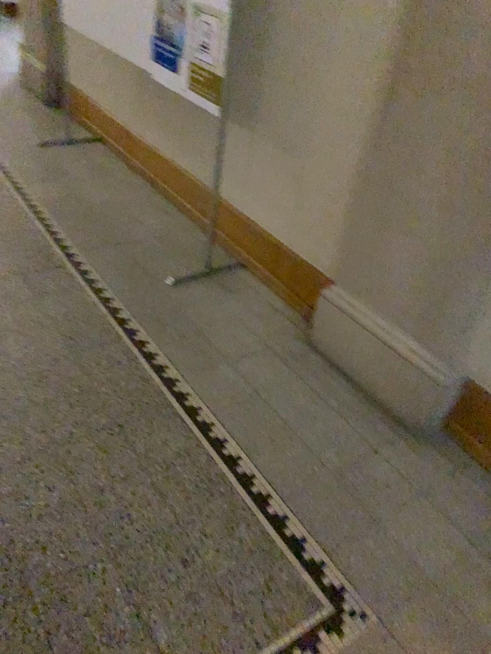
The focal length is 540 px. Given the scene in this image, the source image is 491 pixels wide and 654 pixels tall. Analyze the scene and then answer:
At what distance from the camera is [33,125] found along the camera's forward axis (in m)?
3.88

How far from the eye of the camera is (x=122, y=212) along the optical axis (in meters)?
2.95

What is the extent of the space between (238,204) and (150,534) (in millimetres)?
1669

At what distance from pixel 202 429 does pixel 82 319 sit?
72 centimetres

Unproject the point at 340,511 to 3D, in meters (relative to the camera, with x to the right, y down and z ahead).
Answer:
(0.28, 0.56, 1.60)

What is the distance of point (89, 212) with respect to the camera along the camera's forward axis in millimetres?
2895

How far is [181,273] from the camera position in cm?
252

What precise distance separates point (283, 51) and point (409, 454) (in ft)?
5.25

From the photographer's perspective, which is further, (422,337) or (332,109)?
(332,109)

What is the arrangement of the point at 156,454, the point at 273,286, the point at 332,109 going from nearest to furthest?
the point at 156,454 < the point at 332,109 < the point at 273,286

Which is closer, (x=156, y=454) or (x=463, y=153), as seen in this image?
(x=463, y=153)

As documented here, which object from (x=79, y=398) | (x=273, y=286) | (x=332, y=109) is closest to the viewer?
(x=79, y=398)

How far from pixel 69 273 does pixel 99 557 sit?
1.36 m

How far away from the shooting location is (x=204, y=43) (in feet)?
6.94

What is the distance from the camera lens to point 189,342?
6.98 feet

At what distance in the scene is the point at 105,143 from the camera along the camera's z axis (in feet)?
12.1

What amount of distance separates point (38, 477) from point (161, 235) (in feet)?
5.05

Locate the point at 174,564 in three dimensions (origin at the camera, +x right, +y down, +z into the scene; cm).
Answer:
(-18, 63, 139)

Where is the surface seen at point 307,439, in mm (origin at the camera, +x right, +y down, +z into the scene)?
(208, 399, 1806)

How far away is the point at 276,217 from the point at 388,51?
0.92 meters

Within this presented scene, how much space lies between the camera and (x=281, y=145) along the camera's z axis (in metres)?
2.30

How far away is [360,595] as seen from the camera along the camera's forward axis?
1395 millimetres

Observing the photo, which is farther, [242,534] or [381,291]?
[381,291]
